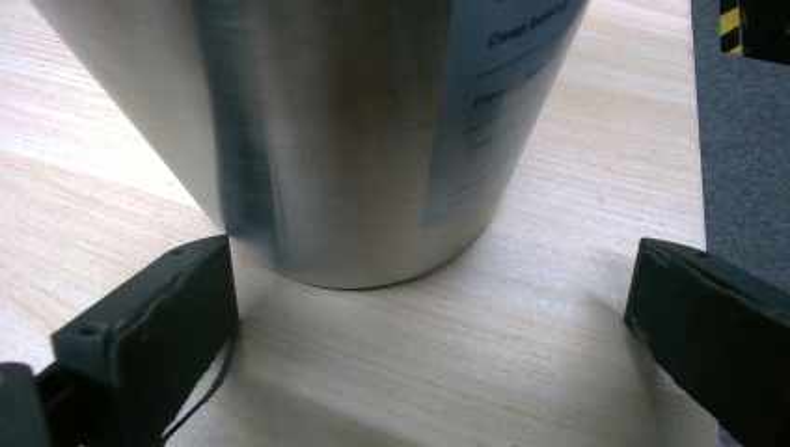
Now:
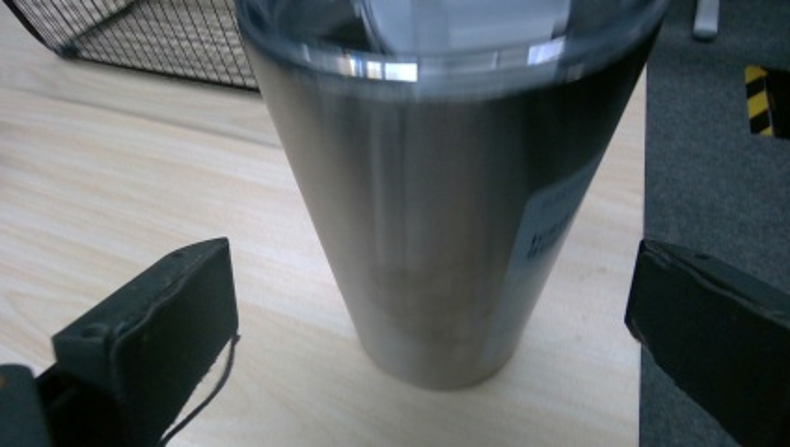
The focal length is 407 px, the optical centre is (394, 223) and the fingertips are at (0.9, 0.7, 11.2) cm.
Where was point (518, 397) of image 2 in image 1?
[493, 297]
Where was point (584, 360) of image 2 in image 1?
[610, 232]
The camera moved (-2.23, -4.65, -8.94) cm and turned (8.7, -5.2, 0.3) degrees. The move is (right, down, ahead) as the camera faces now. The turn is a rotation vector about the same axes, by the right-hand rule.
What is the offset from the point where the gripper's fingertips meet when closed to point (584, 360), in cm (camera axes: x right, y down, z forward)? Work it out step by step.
In image 1: (610, 232)
Lens distortion: small
Without the rotation = (610, 232) rotated by (-8.7, 5.2, -0.3) degrees = (664, 296)
Disparity in x = 664 - 584 = 80 px
Pixels from centre = 664 - 394 = 270 px
Depth = (focal length × move right - pixels from centre × move ahead) / disparity = (407 × (-2.23) - 270 × (-8.94)) / 80 = (-907.61 - (-2413.8)) / 80 = 1506.19 / 80 = 18.8 cm
Right of the camera = (x - centre x) × depth / focal length = (584 - 394) × 18.8 / 407 = 8.8 cm
Down from the camera = (y - centre y) × depth / focal length = (360 - 223) × 18.8 / 407 = 6.3 cm
From the fingertips = (right, down, depth) - fingertips = (8.8, 6.3, 18.8) - (0.9, 0.7, 11.2) = (7.9, 5.6, 7.6) cm
Between the fingers? no
